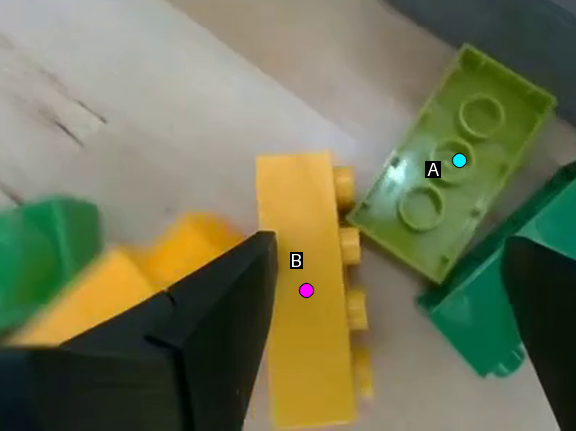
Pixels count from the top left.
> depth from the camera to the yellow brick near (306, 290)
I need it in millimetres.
approx. 108 mm
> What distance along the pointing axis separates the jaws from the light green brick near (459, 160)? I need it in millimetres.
approx. 31 mm
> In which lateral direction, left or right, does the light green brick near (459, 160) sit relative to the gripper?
right
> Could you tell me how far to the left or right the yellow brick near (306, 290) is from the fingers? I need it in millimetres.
20 mm left
